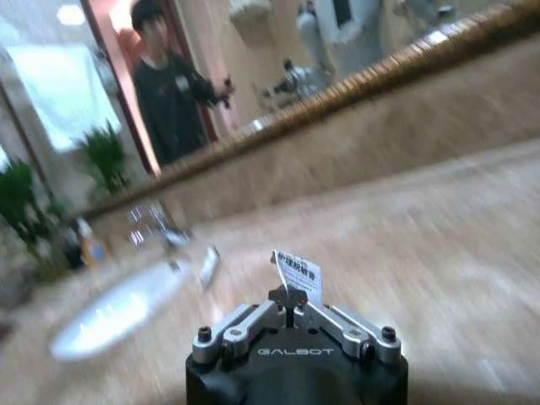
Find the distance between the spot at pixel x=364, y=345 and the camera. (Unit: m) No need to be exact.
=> That's 0.12 m.
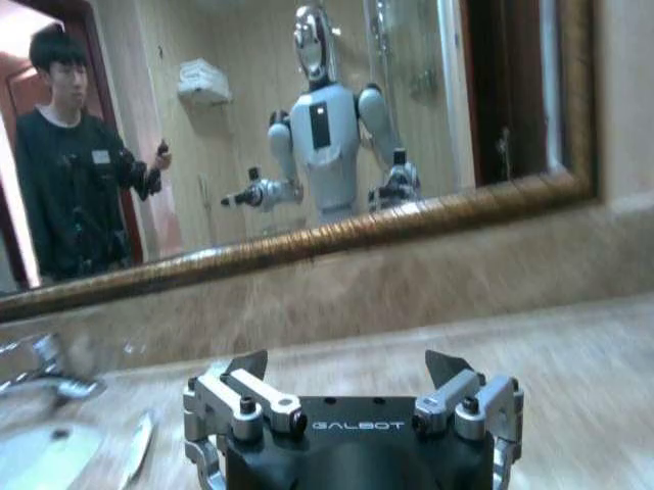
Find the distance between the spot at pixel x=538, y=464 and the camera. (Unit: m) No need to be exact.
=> That's 0.33 m.
